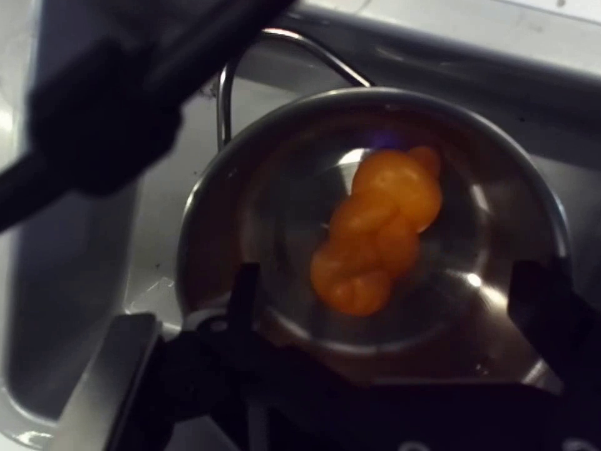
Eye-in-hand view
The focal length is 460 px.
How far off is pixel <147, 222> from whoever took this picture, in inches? ~9.0 in
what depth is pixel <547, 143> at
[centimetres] ~19.5 cm
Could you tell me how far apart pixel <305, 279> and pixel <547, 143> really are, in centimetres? ~11.9 cm
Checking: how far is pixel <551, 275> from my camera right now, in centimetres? ~14.3 cm
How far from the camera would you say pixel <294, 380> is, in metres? ~0.087 m
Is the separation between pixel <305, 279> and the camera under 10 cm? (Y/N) N
